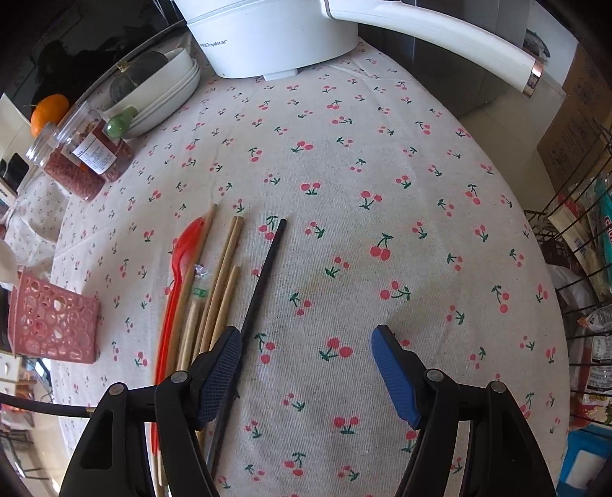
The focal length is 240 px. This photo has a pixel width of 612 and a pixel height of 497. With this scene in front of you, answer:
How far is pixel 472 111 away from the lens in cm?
51.1

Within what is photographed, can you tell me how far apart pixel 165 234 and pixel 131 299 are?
0.215 feet

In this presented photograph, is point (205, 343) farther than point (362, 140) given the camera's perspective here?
No

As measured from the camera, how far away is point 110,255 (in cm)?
18.1

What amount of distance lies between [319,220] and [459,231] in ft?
0.310

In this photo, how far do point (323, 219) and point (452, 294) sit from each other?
3.70 inches

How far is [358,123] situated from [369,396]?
20.5cm

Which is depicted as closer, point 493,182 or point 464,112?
point 493,182

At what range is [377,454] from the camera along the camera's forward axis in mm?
98

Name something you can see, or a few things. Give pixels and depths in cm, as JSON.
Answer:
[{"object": "red plastic spoon", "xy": [180, 264], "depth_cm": 15.5}]

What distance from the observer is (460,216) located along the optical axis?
0.436 ft

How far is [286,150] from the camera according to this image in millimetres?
175

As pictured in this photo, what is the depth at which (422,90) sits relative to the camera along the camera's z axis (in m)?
0.178

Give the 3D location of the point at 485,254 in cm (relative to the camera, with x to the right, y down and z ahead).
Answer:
(11.6, -0.9, 12.1)

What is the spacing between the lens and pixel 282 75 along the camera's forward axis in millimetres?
213

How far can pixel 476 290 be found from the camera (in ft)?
0.382

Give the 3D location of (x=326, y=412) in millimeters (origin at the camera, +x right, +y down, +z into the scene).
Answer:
(10, 80, 113)

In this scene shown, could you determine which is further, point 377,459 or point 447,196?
point 447,196
